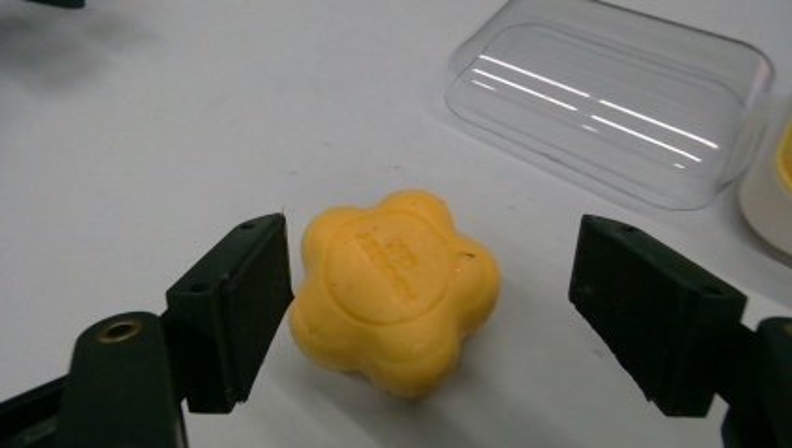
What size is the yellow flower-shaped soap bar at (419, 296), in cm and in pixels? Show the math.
True span ≈ 5.9 cm
Edge pixels: (304, 251), (483, 321)
Span in the image = sqrt((483 - 304)^2 + (321 - 251)^2) = 192 px
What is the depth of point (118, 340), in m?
0.06
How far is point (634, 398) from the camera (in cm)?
12.8
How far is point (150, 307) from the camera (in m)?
0.15
